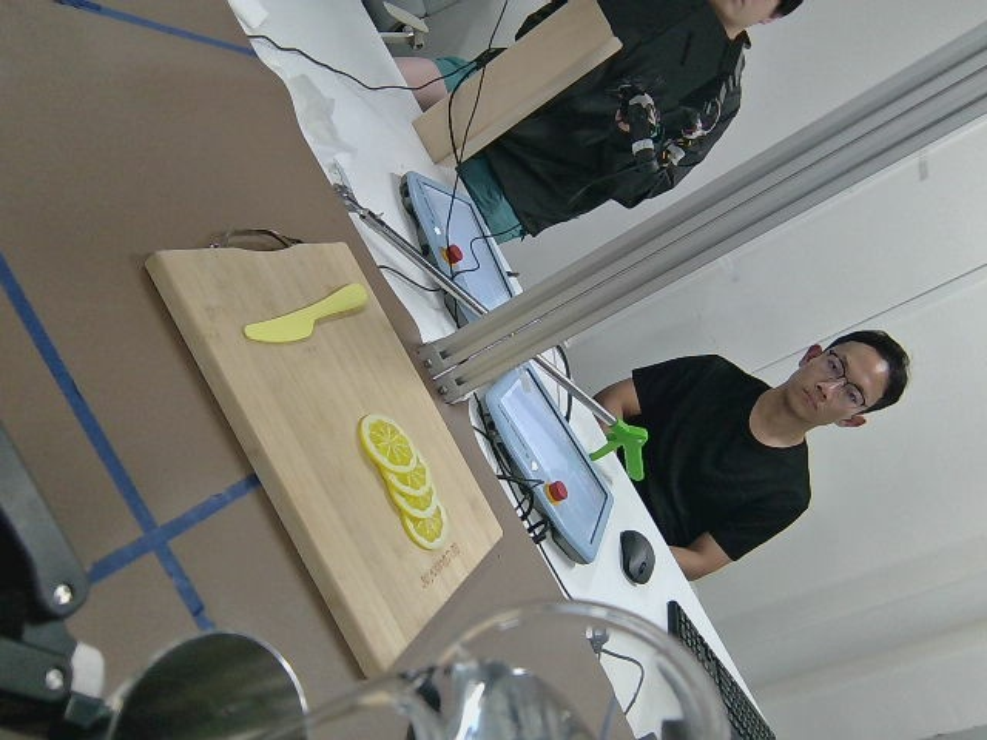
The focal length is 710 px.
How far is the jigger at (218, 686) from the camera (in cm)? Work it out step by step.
Actual size ≈ 5.1 cm
Edge pixels: (131, 686), (299, 686)
Size in the image = 299 - 131 = 168 px
Distance from the camera = focal length * actual size / size in the image = 710 * 5.1 / 168 = 21.6 cm
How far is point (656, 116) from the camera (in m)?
1.219
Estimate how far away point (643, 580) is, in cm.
122.6
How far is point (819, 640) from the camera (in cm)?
250.2
